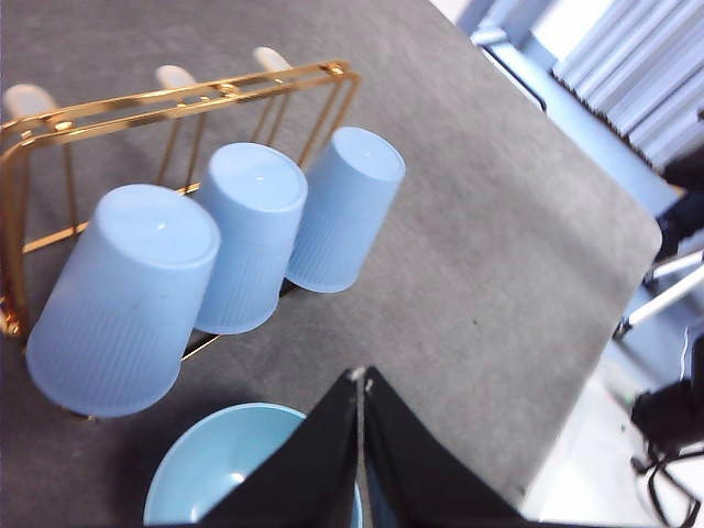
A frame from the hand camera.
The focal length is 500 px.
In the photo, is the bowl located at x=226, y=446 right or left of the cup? Right
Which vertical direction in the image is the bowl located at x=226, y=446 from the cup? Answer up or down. Down
